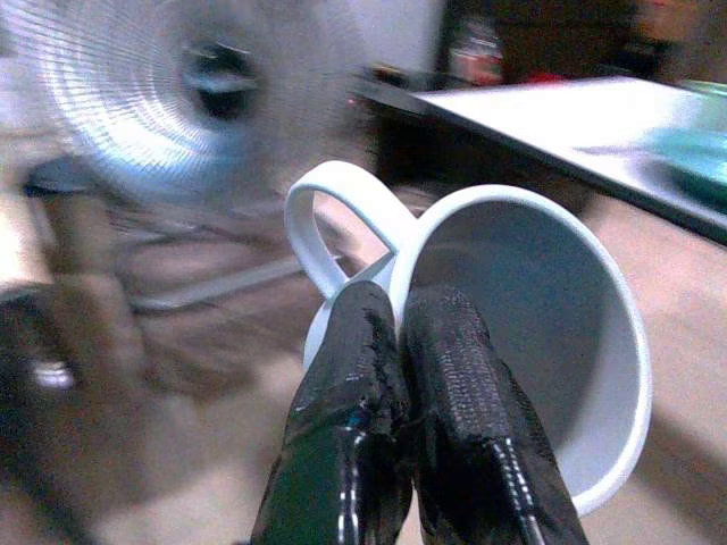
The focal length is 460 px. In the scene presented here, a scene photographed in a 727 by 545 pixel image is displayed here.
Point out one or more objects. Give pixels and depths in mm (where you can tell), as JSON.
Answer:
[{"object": "pale mug", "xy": [535, 330]}, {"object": "handle", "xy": [300, 225], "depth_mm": 132}]

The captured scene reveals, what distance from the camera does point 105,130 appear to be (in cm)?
57.1

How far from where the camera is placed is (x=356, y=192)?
0.11 meters

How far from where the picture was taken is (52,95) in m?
0.54

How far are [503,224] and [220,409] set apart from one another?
96.0 centimetres

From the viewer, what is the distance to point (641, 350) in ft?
0.37

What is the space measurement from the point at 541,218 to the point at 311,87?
593mm

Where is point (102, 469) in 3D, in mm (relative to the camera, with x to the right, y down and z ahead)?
(-490, 380, 860)

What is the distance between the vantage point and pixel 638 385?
112 millimetres

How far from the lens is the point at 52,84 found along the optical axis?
53.5 centimetres

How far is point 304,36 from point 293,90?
0.227 feet

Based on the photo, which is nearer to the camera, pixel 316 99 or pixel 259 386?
pixel 316 99

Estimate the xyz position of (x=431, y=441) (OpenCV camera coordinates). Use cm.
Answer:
(0.9, 2.3, 6.0)

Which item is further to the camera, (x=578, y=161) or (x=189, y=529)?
(x=189, y=529)

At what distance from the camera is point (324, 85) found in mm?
656

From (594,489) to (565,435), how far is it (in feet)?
0.07

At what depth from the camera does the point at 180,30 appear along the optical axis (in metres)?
0.57
